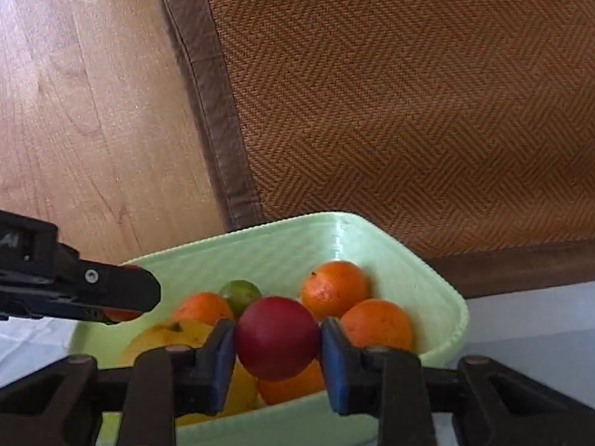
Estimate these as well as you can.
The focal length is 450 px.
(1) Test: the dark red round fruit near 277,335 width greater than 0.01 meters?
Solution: Yes.
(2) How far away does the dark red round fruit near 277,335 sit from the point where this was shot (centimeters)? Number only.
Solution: 13.3
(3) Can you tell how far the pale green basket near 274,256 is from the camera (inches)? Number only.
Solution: 11.7
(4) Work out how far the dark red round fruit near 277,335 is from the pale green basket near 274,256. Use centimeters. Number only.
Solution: 16.5
